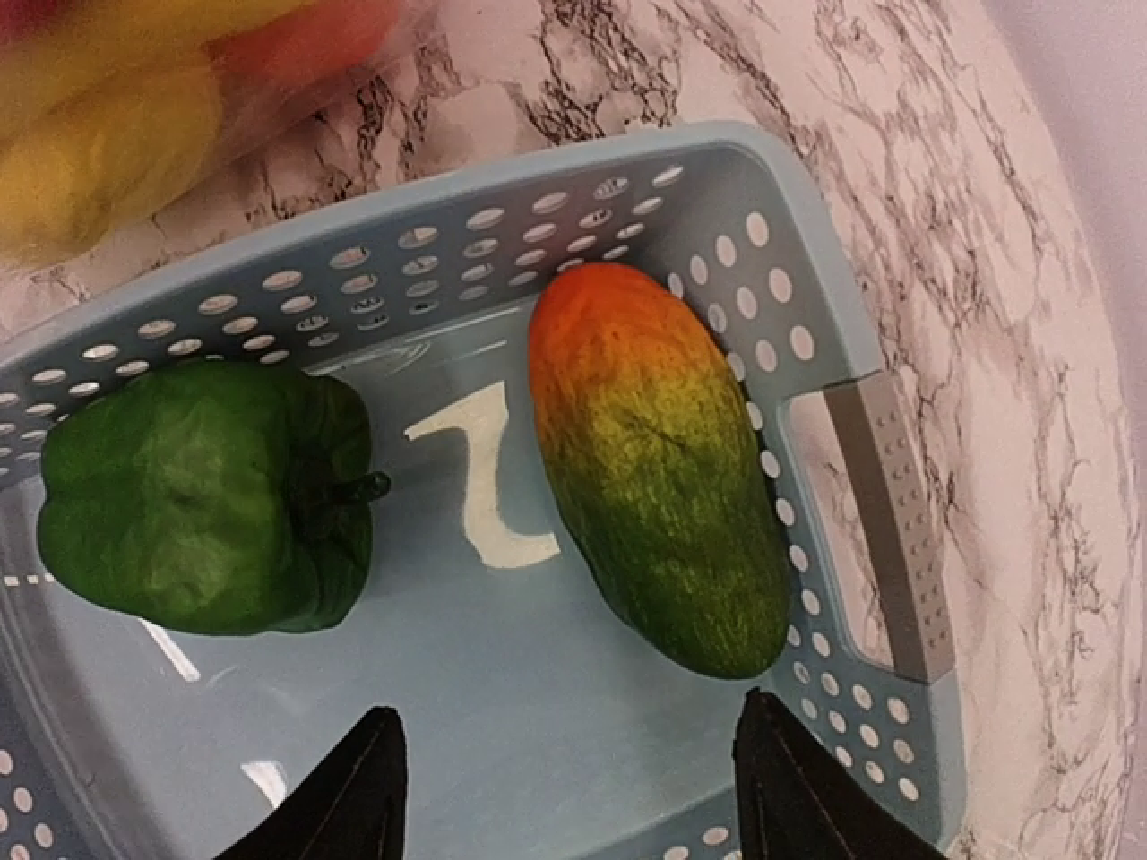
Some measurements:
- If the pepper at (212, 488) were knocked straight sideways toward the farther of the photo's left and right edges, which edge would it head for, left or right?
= right
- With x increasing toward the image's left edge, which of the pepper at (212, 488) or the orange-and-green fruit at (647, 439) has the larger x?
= the pepper
